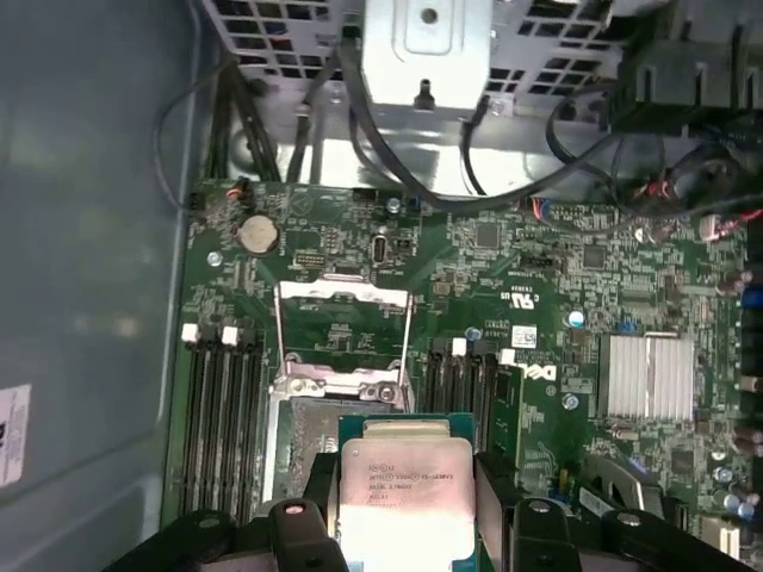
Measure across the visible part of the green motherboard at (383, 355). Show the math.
Physical size ≈ 29.8 cm
Edge pixels: (178, 351), (734, 363)
Size in pixels = sqrt((734 - 178)^2 + (363 - 351)^2) = 556 px
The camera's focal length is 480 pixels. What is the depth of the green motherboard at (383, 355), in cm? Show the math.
Depth = focal length * physical size / size in pixels = 480 * 29.8 / 556 = 25.7 cm
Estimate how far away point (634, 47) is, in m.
0.205
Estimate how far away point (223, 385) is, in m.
0.250
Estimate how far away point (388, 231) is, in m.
0.250
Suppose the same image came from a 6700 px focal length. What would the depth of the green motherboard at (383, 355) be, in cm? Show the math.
Depth = focal length * physical size / size in pixels = 6700 * 29.8 / 556 = 359.1 cm
